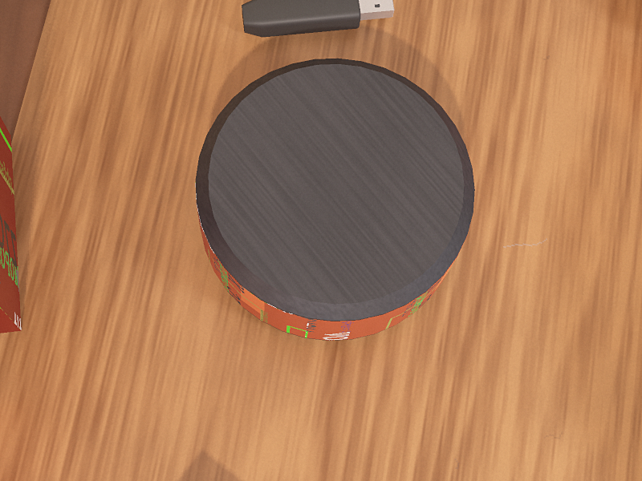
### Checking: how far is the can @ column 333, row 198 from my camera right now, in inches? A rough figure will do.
13 inches

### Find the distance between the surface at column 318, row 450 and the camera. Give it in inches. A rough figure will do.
14 inches

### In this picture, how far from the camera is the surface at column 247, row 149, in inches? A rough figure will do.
13 inches

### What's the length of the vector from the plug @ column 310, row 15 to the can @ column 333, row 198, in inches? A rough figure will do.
3 inches

